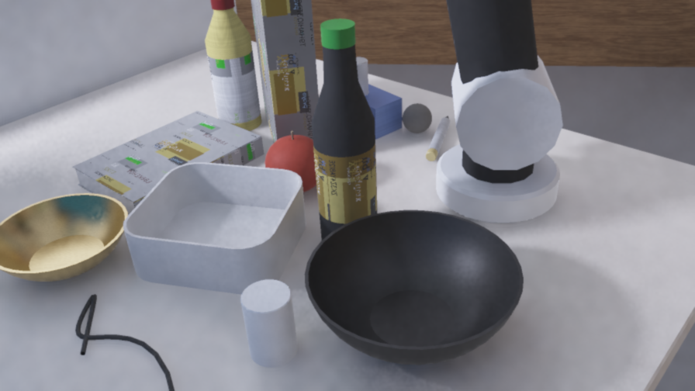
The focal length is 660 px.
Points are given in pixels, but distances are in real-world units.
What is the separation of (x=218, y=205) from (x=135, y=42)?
0.482 m

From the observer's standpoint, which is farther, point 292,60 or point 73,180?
point 73,180

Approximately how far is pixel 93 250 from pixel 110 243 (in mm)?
61

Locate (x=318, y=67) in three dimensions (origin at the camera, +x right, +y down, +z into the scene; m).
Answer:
(-0.049, -0.215, 1.114)

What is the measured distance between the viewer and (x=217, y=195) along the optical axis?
2.499ft

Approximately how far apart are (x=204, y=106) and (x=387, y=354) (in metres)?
0.615

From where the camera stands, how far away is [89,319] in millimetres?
609

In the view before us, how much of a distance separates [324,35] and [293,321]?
0.245m

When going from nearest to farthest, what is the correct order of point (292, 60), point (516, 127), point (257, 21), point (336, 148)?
point (336, 148) < point (516, 127) < point (292, 60) < point (257, 21)

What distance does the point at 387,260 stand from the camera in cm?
63.7

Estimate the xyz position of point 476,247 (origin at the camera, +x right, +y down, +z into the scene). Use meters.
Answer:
(0.119, 0.048, 0.613)

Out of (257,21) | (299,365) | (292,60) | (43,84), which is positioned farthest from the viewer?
(43,84)

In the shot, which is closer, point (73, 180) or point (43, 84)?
point (73, 180)

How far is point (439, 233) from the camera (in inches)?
24.95

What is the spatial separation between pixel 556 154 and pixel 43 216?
606mm

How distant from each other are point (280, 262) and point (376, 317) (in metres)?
0.115

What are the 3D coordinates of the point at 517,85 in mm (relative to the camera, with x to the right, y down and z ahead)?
(163, -105, 634)

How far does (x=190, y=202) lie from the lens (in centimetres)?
76.6

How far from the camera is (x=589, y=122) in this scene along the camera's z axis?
269.4 cm

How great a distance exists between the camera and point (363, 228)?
2.070ft

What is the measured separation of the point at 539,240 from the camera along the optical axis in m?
0.684

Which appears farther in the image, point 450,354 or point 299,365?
point 299,365

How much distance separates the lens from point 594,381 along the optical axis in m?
0.527
